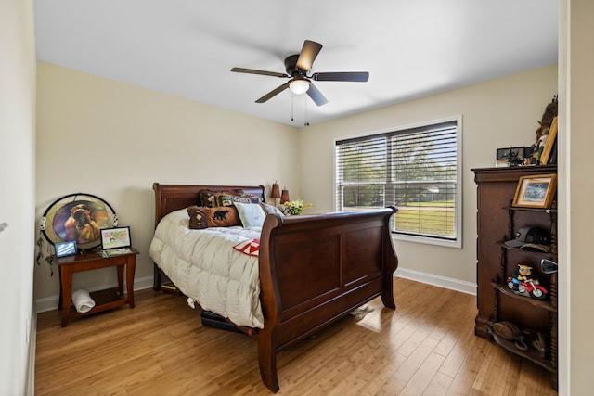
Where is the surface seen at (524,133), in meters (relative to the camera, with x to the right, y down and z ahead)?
(2.41, -0.69, 2.76)

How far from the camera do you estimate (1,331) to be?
2.47 ft

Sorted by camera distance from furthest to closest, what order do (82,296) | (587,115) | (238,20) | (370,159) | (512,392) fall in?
(370,159) > (82,296) > (238,20) > (512,392) > (587,115)

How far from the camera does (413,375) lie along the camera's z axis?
1.76 meters

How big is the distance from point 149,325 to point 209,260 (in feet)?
3.19

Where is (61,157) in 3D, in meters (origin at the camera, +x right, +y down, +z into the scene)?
(-2.46, -0.43, 2.72)

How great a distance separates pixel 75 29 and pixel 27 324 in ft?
7.19

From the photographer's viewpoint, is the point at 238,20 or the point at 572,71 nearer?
the point at 572,71

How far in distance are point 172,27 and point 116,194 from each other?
2008mm

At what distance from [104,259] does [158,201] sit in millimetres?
881

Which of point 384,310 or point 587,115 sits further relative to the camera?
point 384,310

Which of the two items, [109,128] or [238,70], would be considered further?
[109,128]

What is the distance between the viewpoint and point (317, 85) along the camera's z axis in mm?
3211

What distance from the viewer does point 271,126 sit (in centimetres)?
470

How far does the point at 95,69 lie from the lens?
9.05ft

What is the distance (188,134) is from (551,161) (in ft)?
12.6

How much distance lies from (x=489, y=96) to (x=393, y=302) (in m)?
2.57

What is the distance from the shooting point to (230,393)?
1594 mm

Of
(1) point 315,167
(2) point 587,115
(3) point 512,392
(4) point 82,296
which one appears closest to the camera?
(2) point 587,115

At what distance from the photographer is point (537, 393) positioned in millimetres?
1581

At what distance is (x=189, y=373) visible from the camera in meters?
1.77

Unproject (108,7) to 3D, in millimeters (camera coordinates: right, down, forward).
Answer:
(-1340, -1350, 1847)

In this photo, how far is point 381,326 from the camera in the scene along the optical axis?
2.38 m
